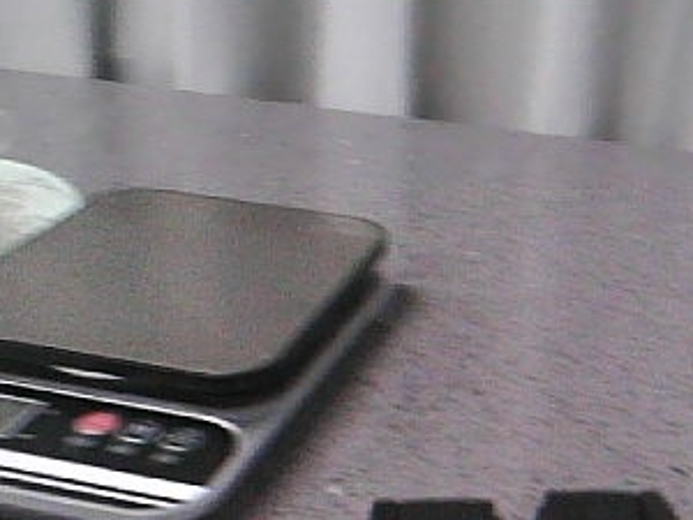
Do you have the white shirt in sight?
No
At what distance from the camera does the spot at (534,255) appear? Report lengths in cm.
55.2
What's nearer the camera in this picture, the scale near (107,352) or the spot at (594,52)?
scale near (107,352)
